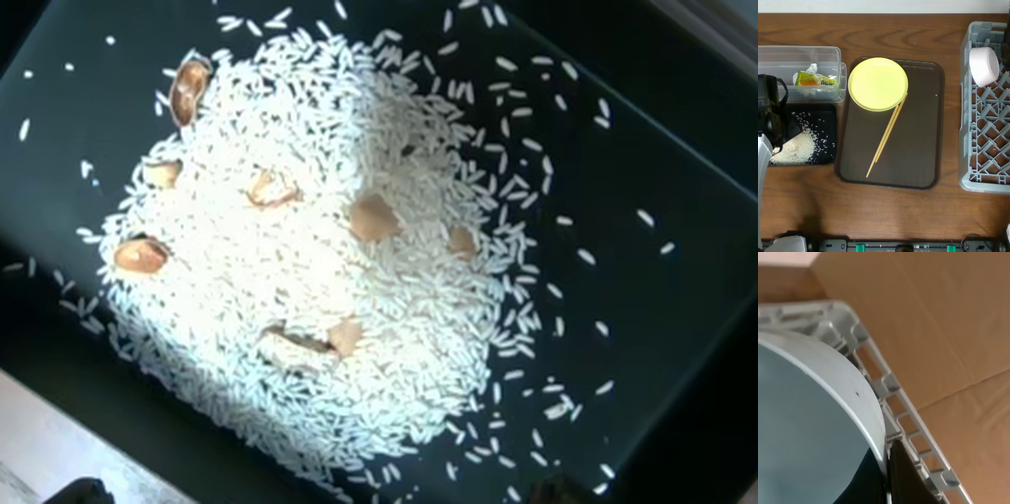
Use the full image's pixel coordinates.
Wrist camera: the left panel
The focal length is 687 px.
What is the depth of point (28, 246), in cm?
23.2
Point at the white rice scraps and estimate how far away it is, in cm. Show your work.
Pixel: (333, 293)
Edges: (167, 138), (489, 375)
Apparent size = sqrt((489 - 167)^2 + (375 - 138)^2) = 400 px
Real size: about 13.5 cm
Depth = focal length * real size / apparent size = 687 * 13.5 / 400 = 23.2 cm
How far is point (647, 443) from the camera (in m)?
0.236
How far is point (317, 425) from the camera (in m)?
0.238
